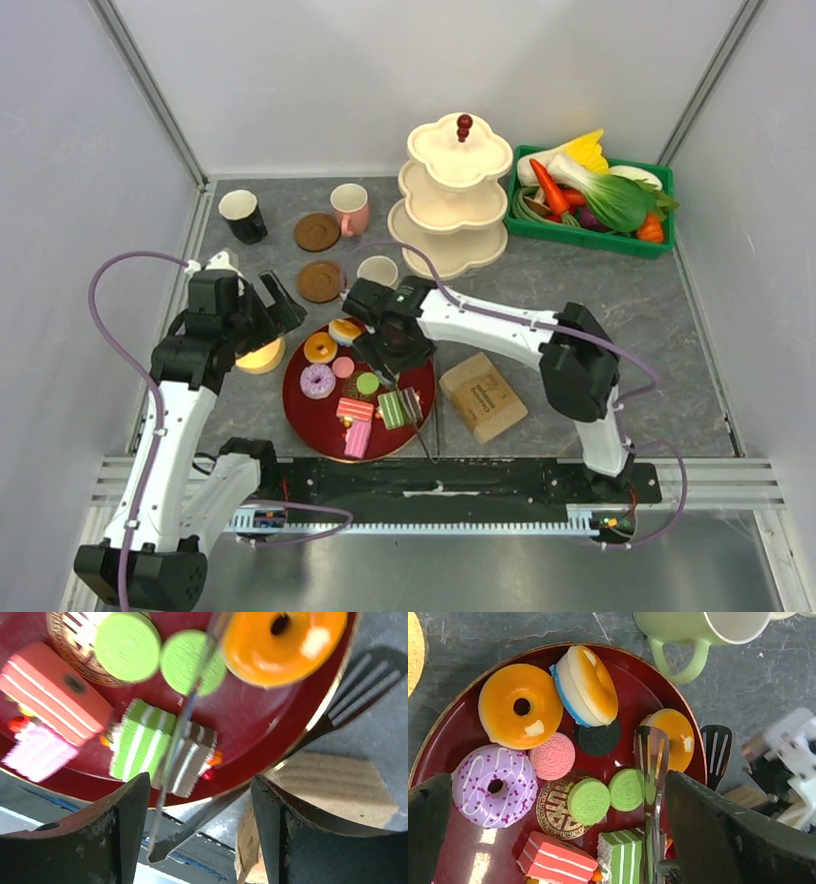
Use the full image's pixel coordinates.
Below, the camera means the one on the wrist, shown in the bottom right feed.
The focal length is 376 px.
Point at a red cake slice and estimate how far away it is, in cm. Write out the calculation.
Position in the image: (556, 862)
Opposite edges: (522, 848), (590, 879)
Size in pixels = sqrt((590 - 522)^2 + (879 - 848)^2) = 75 px
Real size: about 7.1 cm
Depth = focal length * real size / size in pixels = 376 * 7.1 / 75 = 35.6 cm
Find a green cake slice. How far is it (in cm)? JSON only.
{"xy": [621, 866], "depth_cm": 36.1}
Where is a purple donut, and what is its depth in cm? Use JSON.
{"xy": [494, 786], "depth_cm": 31.4}
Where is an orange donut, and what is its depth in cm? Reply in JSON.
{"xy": [676, 735], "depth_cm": 36.3}
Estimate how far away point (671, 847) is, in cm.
39.6
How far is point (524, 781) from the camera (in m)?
0.301
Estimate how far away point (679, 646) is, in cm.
39.5
